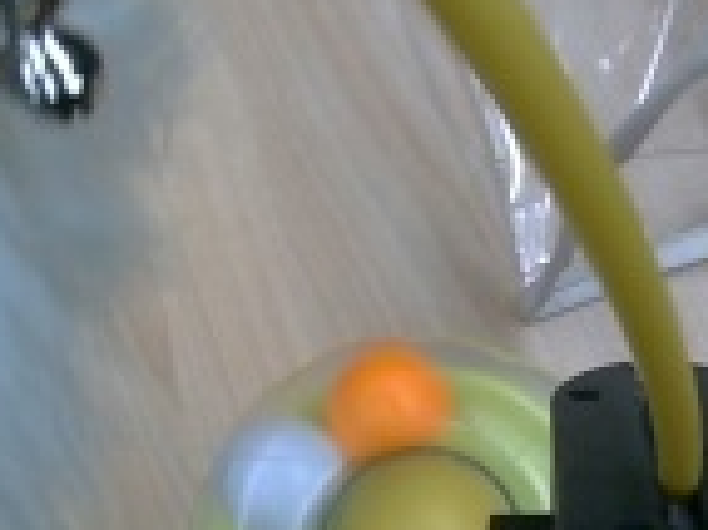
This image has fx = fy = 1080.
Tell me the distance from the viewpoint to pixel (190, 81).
Around 14.8 inches
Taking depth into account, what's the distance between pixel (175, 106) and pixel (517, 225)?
Around 4.7 inches
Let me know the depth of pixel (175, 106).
Around 14.7 inches
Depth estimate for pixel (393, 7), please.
Around 15.4 inches
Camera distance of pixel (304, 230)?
Around 14.5 inches
